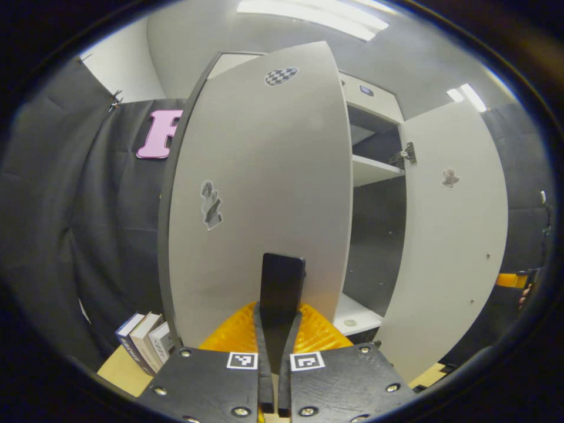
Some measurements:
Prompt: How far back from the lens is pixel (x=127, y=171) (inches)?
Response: The depth is 11.9 in.

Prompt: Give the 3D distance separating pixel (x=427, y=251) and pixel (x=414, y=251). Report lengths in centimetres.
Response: approx 2.3 cm

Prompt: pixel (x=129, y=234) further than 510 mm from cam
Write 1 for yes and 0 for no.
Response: 0

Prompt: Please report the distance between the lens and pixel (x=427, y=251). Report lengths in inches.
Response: 6.4 in.

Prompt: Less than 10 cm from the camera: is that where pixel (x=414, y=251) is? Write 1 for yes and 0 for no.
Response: 0

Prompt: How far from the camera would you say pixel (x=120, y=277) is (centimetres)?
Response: Estimated at 28.2 cm.

